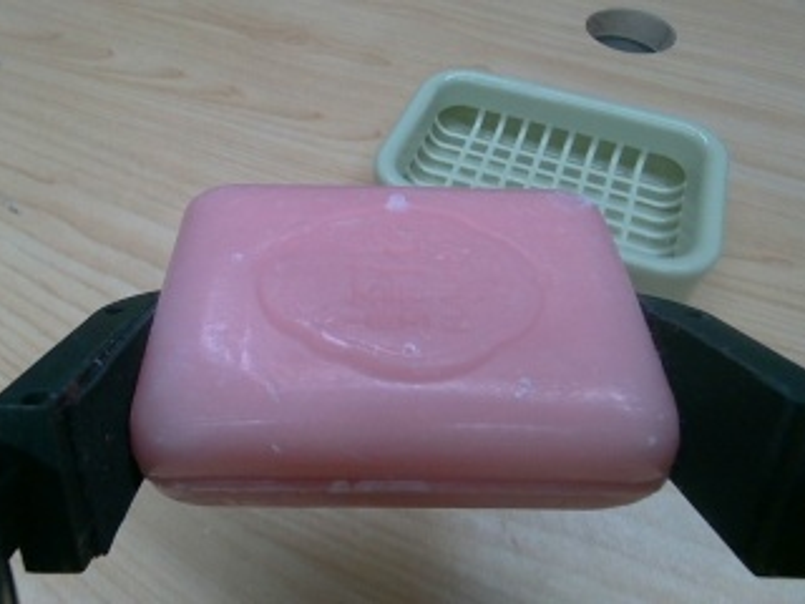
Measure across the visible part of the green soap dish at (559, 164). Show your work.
Physical span: about 12.4 cm
Opposite edges: (410, 100), (724, 231)
Span in pixels = sqrt((724 - 410)^2 + (231 - 100)^2) = 340 px
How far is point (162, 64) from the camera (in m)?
0.300
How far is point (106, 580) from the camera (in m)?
0.153
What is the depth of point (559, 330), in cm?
7.6
